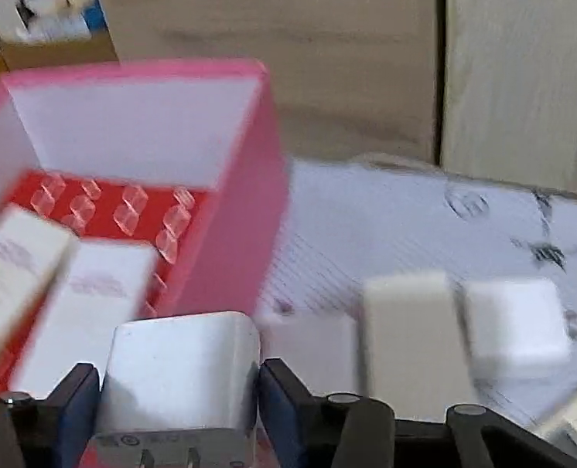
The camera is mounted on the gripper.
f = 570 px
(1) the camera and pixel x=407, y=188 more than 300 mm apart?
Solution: Yes.
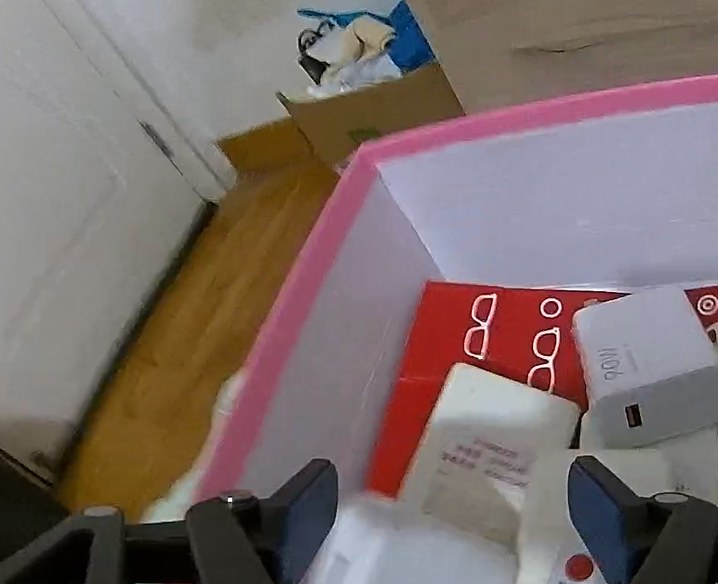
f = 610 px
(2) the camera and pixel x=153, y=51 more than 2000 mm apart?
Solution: No.
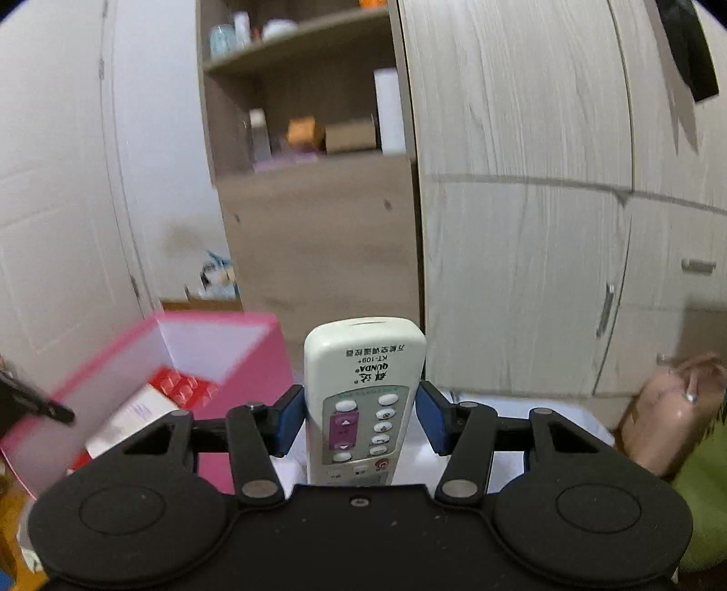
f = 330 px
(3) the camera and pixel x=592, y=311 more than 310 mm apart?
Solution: Yes.
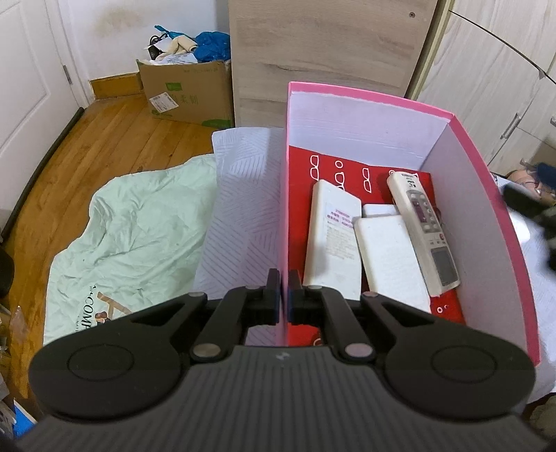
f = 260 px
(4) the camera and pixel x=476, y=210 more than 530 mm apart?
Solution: No.
